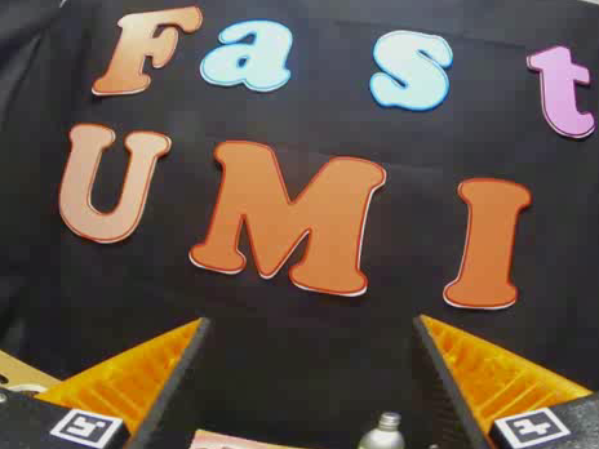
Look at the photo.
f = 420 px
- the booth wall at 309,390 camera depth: 0.796m.
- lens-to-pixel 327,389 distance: 0.792m.
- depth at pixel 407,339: 0.798m.
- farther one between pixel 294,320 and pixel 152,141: Pixel 152,141.
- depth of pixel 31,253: 0.973m.
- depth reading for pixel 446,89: 0.943m.
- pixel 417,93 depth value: 0.947m.
